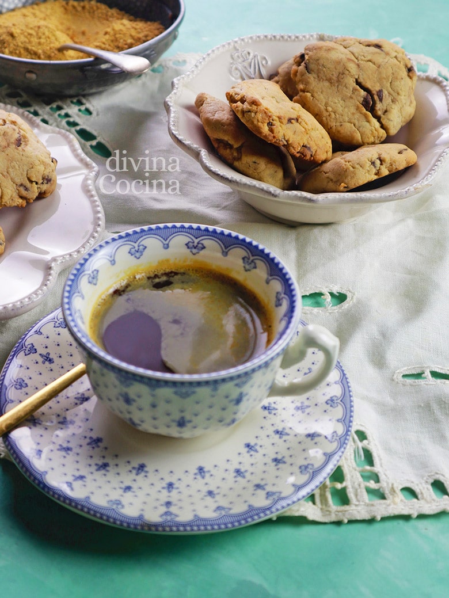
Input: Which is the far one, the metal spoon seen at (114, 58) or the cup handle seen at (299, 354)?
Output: metal spoon
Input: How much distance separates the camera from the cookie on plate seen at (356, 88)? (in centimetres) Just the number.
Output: 53.4
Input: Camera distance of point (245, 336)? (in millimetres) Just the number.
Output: 403
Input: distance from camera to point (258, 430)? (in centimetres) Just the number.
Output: 40.8
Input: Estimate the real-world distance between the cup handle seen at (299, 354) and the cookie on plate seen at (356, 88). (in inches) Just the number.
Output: 7.8
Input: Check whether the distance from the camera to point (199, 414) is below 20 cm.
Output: Nope
